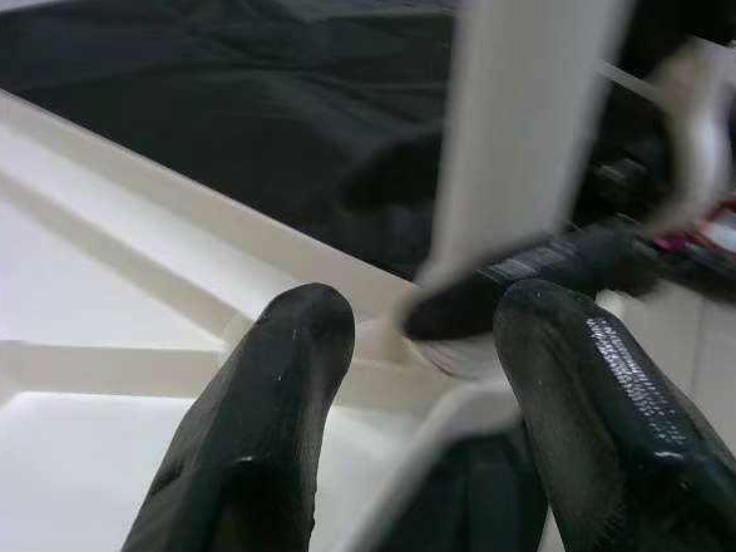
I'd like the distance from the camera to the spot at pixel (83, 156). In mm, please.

358 mm

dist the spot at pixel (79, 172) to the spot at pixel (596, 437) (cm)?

38.4 cm

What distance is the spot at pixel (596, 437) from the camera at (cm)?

6.2 cm

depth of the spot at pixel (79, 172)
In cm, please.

35.8 cm

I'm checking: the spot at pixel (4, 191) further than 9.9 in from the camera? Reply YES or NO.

YES

